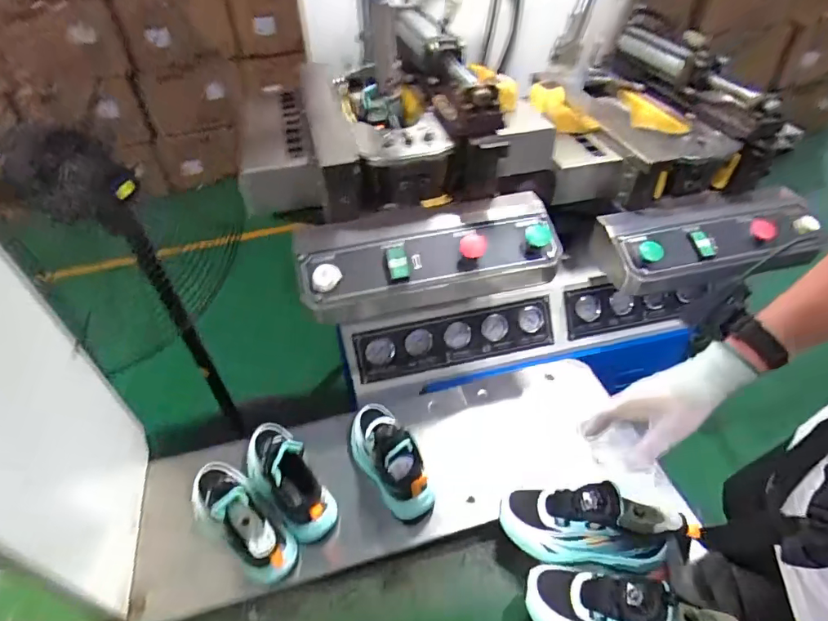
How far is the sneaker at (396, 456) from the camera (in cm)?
71.5
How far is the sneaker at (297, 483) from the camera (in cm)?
69.1
